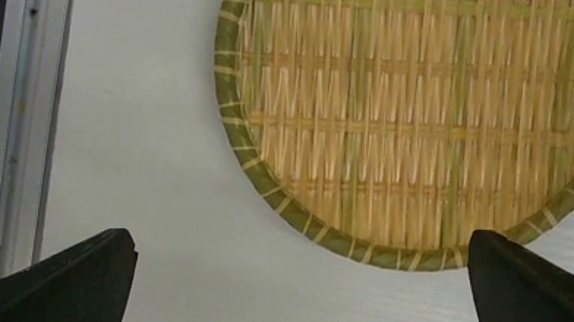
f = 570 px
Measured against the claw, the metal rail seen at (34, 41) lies left.
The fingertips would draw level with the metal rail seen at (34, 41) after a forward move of 173 millimeters.
